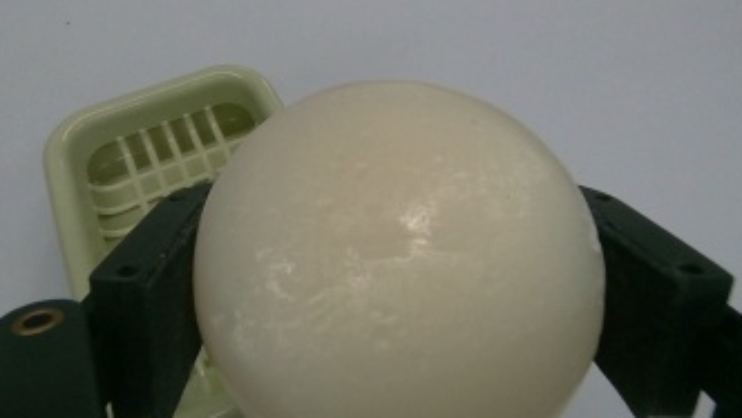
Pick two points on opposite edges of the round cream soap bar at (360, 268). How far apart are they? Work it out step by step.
True size ≈ 6.1 cm
Edge pixels: (195, 268), (602, 268)
Apparent size = 602 - 195 = 407 px
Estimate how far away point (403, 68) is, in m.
0.234
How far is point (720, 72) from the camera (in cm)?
24.0
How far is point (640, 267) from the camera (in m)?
0.071
